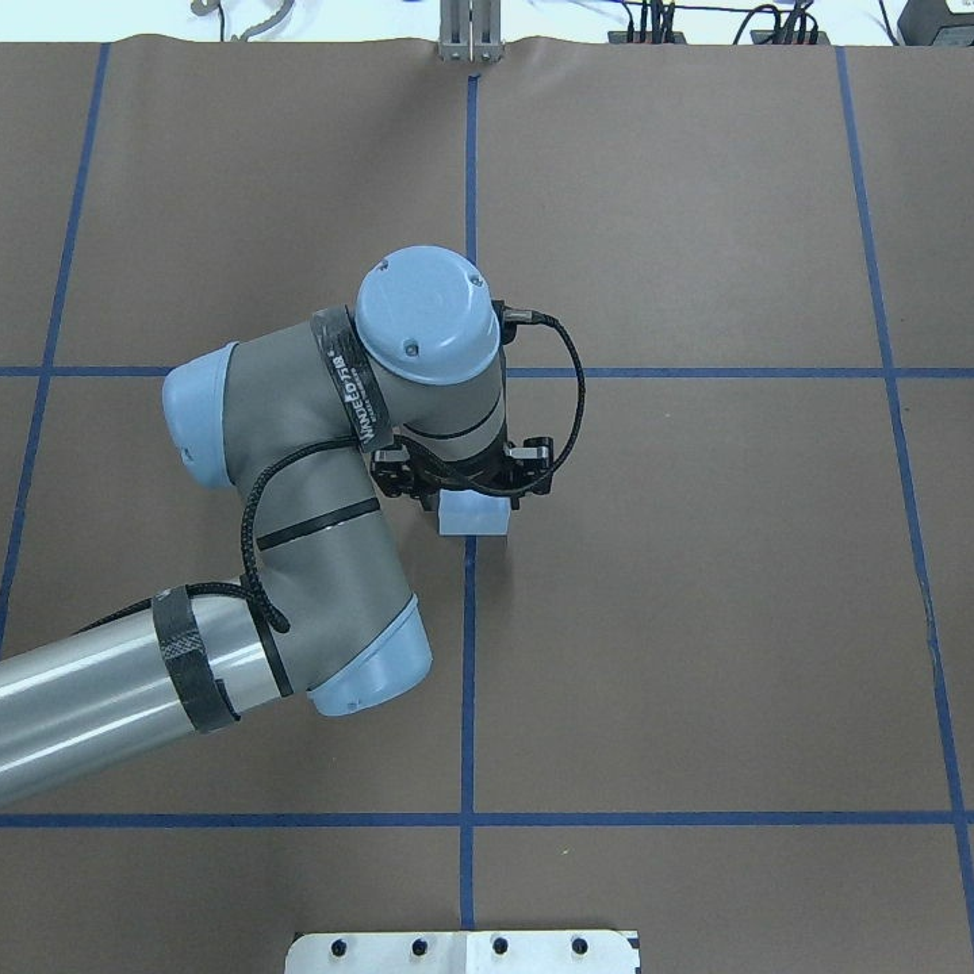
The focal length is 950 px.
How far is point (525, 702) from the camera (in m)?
0.791
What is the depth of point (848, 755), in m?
0.781
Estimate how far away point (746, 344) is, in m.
0.911
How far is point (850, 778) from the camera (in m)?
0.772
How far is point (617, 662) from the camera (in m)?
0.805
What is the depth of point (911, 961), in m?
0.726
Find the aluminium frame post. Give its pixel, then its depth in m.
(470, 30), 0.992 m
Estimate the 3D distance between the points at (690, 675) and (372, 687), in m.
0.361
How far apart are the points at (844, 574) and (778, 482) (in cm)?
9.9
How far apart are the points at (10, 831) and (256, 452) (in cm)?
44.7
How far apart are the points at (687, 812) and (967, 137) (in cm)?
76.1
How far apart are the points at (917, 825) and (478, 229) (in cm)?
67.2
